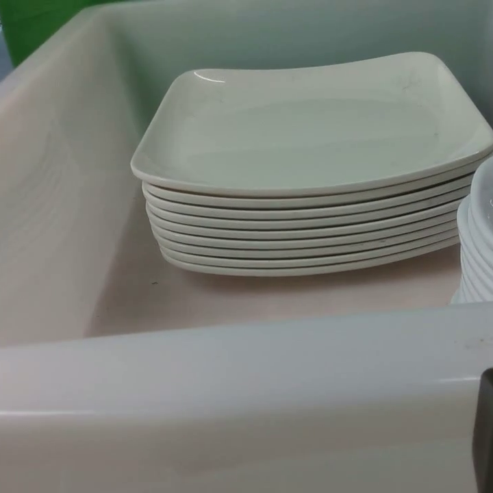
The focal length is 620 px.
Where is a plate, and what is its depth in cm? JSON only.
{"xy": [369, 124], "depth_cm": 47.2}
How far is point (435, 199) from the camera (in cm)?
36.1
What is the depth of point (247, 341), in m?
0.153
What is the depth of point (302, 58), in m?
0.574
